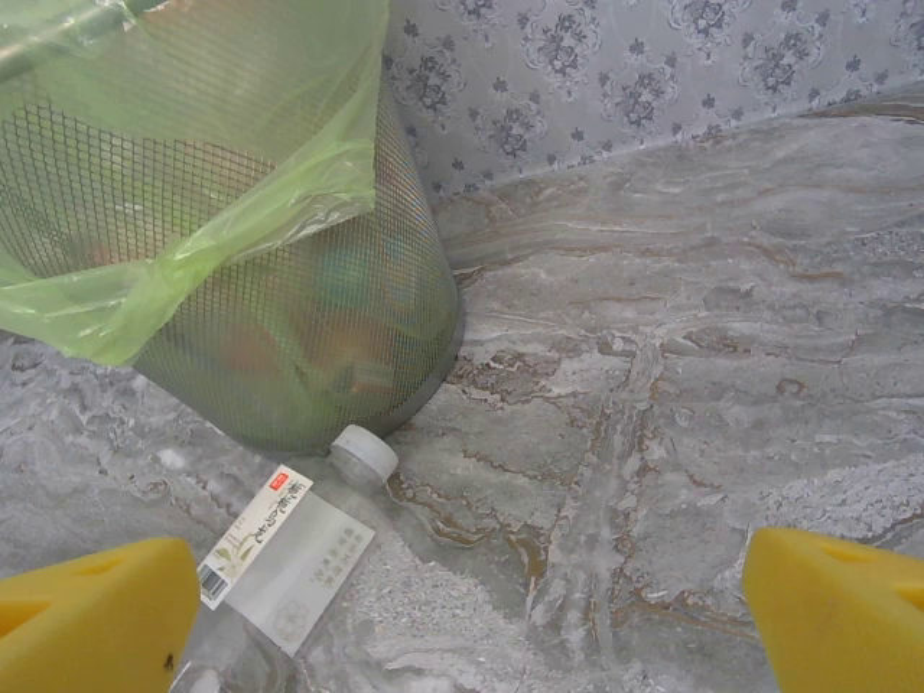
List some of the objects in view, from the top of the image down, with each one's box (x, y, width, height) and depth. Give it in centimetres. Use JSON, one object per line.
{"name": "green plastic bag", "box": [0, 0, 387, 364], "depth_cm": 19.3}
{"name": "mesh trash can", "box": [0, 0, 462, 453], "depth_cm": 21.9}
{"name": "clear plastic bottle", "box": [170, 426, 227, 267], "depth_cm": 32.4}

